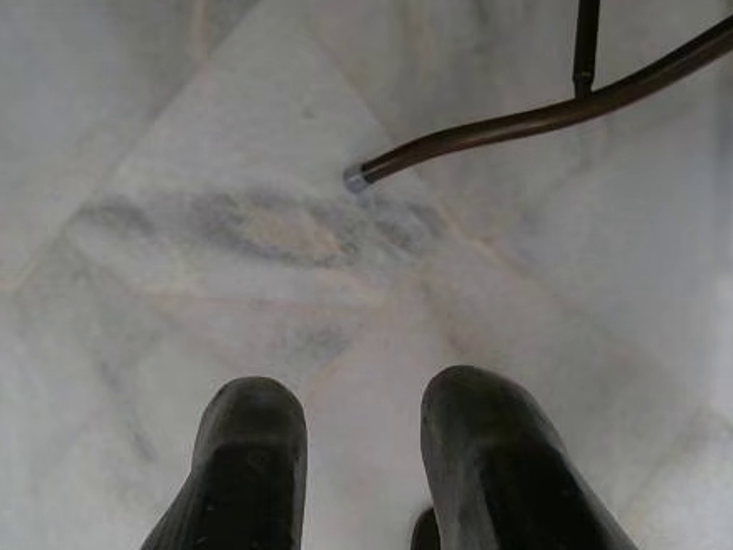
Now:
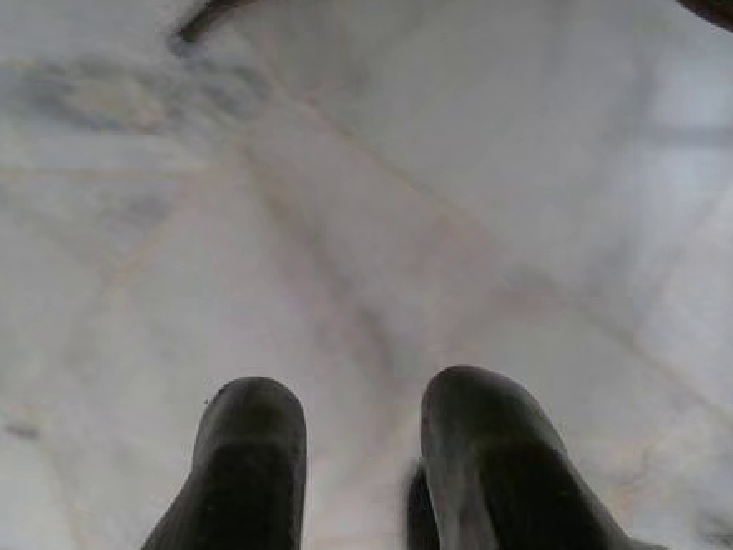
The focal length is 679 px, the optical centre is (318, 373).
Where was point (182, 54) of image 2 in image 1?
[358, 190]
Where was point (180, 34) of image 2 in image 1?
[360, 173]
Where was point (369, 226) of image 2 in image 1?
[550, 364]
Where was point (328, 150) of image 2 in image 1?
[505, 288]
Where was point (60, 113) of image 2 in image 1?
[229, 243]
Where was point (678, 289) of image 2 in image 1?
out of view
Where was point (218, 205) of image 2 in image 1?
[397, 339]
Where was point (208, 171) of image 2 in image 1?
[386, 306]
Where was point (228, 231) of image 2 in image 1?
[408, 366]
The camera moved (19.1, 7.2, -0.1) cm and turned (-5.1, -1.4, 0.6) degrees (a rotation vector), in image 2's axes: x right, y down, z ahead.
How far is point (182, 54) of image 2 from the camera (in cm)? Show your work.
In image 1: (358, 190)
Lens distortion: small
With the camera's turn undone = (358, 190) rotated by (5.1, 1.4, -0.6) degrees = (374, 122)
Shift in x = 374 - 182 = 192 px
Pixels from centre = 374 - 318 = 56 px
Depth = (focal length * move right - pixels from centre * move ahead) / shift = (679 * 19.1 - 56 * (-0.1)) / 192 = (12968.9 - (-5.6)) / 192 = 12974.5 / 192 = 67.6 cm
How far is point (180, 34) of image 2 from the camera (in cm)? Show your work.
In image 1: (360, 173)
Lens distortion: small
With the camera's turn undone = (360, 173) rotated by (5.1, 1.4, -0.6) degrees = (376, 104)
Shift in x = 376 - 180 = 196 px
Pixels from centre = 376 - 318 = 58 px
Depth = (focal length * move right - pixels from centre * move ahead) / shift = (679 * 19.1 - 58 * (-0.1)) / 196 = (12968.9 - (-5.8)) / 196 = 12974.7 / 196 = 66.2 cm
